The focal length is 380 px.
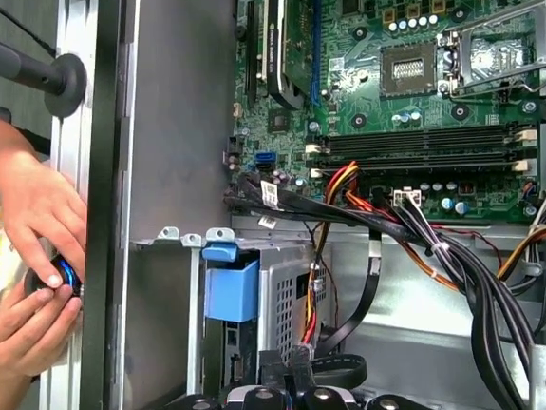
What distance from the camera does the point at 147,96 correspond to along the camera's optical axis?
25.0 centimetres

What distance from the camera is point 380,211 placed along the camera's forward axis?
252 mm

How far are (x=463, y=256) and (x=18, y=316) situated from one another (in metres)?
0.43

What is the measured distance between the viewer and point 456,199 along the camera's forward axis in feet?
0.92

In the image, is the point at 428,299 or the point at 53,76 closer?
the point at 428,299

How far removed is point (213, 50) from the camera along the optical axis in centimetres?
33.3

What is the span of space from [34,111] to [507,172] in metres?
1.94

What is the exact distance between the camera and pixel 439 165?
26.2cm

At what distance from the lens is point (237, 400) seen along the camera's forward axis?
10.9 centimetres

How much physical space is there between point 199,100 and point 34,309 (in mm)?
295

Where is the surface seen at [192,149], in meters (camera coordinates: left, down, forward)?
(0.065, -0.044, 0.302)

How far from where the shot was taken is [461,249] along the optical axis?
22.8 centimetres

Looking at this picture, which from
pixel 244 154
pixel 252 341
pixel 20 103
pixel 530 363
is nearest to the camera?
pixel 530 363

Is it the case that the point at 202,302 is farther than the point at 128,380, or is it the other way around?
the point at 128,380

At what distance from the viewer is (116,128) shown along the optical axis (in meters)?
0.21

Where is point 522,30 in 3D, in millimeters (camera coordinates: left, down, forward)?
(-174, -121, 268)

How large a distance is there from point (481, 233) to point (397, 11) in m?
0.18

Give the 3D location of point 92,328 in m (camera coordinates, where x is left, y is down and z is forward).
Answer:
(0.103, 0.070, 0.209)

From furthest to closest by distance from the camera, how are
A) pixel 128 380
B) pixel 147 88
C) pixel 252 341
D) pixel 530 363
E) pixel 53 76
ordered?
pixel 53 76 → pixel 147 88 → pixel 128 380 → pixel 252 341 → pixel 530 363

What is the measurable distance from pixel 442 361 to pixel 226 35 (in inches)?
13.28

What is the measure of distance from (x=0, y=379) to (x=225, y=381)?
16.22 inches

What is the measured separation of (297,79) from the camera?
0.29m

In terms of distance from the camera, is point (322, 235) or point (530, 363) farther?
point (322, 235)
